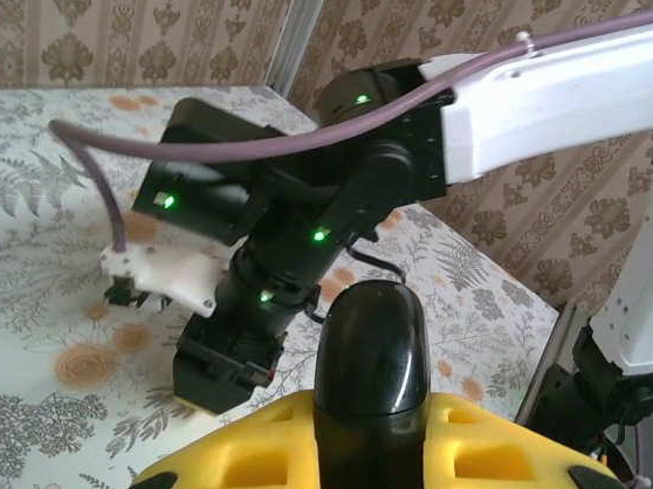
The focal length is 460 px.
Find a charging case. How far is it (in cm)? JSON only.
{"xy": [371, 357], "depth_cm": 7.6}
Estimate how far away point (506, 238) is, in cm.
82.9
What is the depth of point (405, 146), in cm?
23.4
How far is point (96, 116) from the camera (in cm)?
59.1
